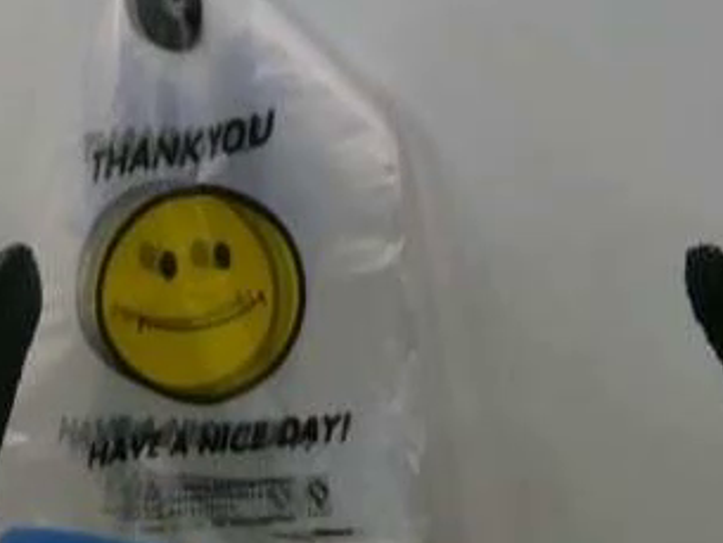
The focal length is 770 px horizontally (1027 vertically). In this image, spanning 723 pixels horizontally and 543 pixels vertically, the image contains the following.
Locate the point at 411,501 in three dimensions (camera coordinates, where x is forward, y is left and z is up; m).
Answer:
(0.512, -0.031, -0.113)

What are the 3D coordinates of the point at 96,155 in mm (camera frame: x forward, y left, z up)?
(555, 198, 65)

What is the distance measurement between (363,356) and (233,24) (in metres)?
0.20

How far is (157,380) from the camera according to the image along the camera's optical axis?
55.4 centimetres

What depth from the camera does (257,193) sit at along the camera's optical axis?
533 mm

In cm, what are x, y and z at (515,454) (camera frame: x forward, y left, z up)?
(54.2, -10.4, -9.4)

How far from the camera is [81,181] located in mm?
560

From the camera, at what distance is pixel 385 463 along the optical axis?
1.702ft

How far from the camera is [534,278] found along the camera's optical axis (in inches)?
20.48

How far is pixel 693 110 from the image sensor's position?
0.48 metres

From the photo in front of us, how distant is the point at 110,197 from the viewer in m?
0.55

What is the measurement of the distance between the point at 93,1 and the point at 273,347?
252 millimetres

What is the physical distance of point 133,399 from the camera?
55.9 centimetres

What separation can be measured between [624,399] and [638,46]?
16.7 cm

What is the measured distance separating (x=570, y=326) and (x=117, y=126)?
0.33 m

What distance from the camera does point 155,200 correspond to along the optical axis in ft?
1.79

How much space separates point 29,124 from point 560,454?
0.46m

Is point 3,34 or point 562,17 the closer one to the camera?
point 562,17

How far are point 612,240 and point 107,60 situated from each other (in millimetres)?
365
